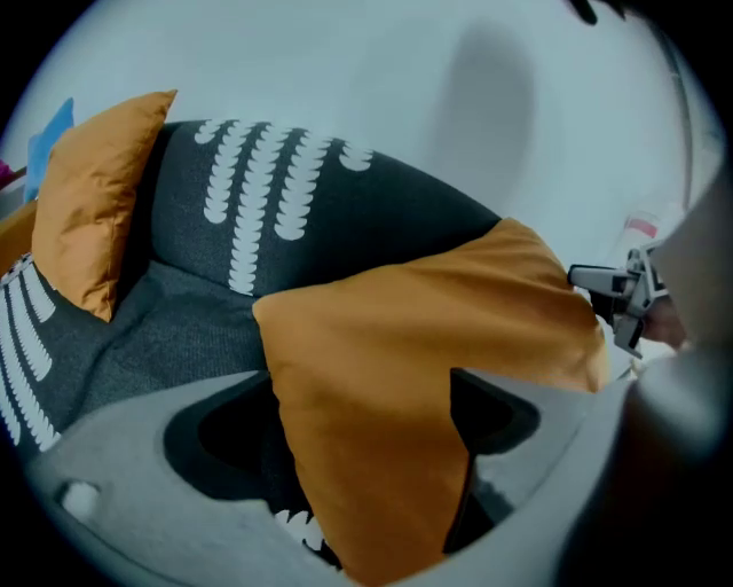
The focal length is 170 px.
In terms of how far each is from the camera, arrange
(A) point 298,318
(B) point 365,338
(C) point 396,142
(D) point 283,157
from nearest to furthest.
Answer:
(B) point 365,338 < (A) point 298,318 < (D) point 283,157 < (C) point 396,142

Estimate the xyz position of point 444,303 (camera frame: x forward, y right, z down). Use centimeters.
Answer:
(17.0, 8.1, 1.2)

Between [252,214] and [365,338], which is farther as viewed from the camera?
[252,214]

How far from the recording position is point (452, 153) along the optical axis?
24.7 cm

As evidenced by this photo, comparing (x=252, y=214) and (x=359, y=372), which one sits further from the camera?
(x=252, y=214)

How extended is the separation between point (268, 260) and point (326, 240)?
0.102 m

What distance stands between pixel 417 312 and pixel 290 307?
0.134 metres

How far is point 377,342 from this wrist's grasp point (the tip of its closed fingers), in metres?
0.037

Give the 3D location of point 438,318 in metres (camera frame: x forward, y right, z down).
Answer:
(0.157, 0.068, 0.026)

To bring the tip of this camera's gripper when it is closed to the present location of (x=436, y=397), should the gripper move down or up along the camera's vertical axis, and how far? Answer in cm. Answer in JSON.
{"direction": "down", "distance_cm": 2.5}

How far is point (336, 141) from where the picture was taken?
215 mm

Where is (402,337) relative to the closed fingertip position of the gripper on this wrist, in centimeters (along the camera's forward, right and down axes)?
(3.7, 2.3, -1.3)

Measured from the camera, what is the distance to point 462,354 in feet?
0.435

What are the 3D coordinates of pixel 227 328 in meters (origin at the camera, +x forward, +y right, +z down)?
(0.217, -0.211, 0.056)

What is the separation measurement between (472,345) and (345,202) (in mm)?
241

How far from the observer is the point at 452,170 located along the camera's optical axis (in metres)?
0.267

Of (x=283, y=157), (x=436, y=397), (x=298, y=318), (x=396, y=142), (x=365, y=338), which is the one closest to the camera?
(x=436, y=397)

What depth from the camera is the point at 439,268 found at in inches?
8.08

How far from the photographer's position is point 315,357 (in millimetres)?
140

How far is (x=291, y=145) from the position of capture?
0.644 ft

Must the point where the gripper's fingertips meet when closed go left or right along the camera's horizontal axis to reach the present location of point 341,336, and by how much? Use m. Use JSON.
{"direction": "left", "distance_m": 0.030}

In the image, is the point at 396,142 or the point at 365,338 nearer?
the point at 365,338

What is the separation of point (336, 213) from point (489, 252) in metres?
0.229

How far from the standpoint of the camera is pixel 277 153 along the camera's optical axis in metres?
0.195

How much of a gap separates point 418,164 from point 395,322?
0.939 feet

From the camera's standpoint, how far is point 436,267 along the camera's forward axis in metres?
0.208

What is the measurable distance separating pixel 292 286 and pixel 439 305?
226 mm
